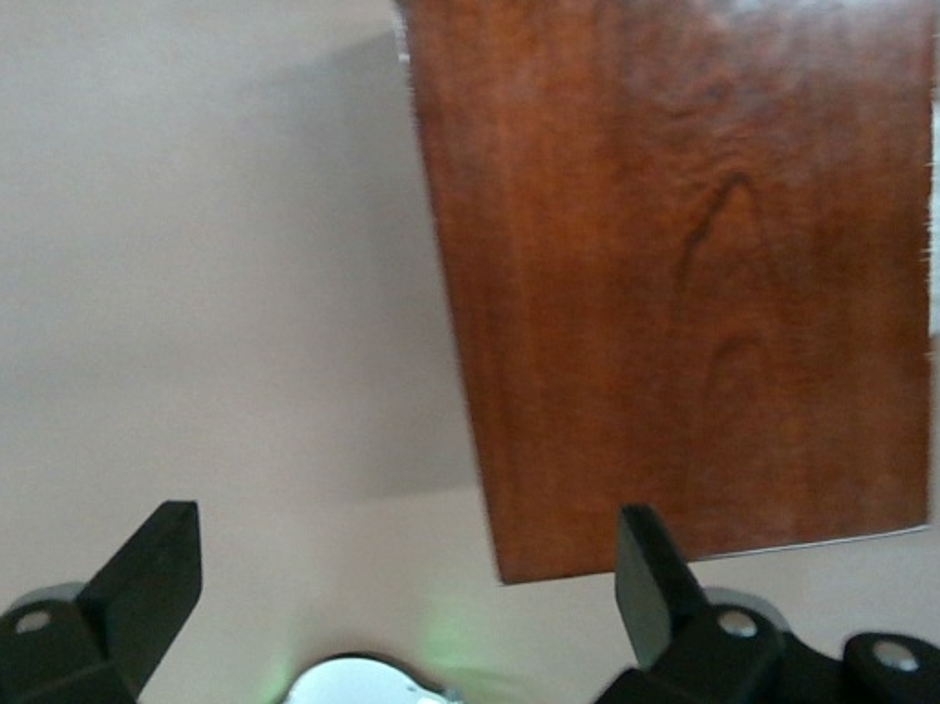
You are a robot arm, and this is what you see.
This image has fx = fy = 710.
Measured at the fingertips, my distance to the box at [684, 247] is 10.1 inches.
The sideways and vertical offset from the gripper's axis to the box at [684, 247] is 5.2 inches right and 2.3 inches up.
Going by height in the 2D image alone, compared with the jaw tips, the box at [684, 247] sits higher.
